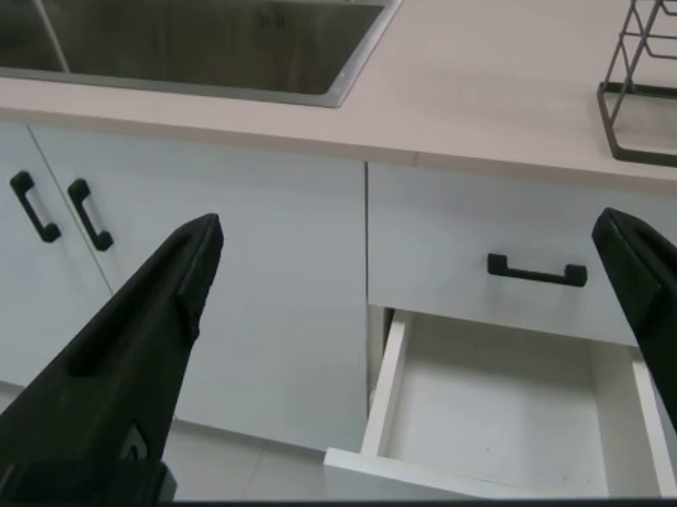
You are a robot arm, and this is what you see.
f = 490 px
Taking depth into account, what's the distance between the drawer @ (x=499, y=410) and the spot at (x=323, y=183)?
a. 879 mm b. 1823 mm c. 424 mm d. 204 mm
c.
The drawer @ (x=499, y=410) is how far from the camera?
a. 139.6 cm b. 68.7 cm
b.
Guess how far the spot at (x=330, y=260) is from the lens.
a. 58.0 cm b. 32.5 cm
a.
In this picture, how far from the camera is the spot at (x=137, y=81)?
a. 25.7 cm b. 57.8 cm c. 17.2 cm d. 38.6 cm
b.
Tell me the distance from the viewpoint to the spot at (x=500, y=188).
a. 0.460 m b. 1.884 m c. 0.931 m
a.
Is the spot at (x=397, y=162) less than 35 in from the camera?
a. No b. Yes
b.
